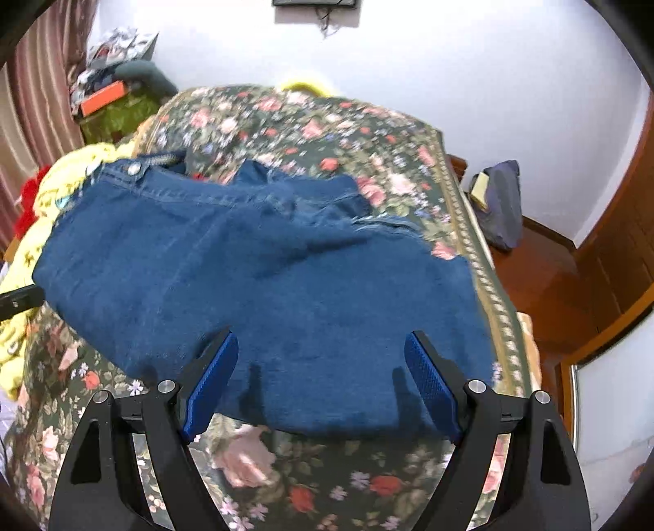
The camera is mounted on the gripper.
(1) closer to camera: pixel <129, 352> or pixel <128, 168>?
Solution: Pixel <129, 352>
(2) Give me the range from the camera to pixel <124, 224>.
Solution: 20.7 cm
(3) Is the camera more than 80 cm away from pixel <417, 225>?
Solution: No
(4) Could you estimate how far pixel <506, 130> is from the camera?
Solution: 90.1 cm
